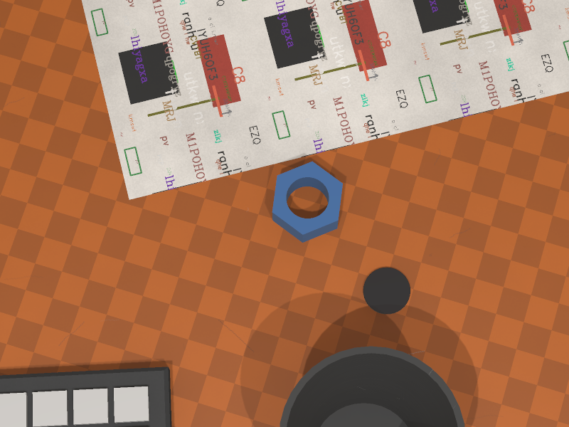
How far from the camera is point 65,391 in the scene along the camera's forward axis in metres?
0.722

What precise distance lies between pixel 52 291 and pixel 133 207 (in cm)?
5.7

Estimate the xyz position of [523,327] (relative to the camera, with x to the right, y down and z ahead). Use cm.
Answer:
(11.5, 5.5, 74.5)

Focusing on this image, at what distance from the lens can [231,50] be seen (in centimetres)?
78.1

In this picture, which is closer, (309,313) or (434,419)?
(434,419)

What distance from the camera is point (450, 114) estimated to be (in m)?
0.772

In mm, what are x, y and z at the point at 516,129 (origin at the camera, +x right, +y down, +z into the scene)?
(116, -42, 770)

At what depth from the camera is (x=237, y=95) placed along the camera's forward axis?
30.50 inches

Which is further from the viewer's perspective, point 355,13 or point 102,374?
point 355,13

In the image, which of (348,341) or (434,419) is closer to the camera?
(434,419)

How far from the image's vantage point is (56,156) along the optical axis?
0.768m

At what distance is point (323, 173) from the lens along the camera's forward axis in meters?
0.747

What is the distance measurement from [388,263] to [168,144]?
0.124 metres

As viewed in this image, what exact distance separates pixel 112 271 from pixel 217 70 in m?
0.115

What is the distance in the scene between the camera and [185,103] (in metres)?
0.774

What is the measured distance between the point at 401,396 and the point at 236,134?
159 millimetres

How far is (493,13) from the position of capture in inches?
30.91
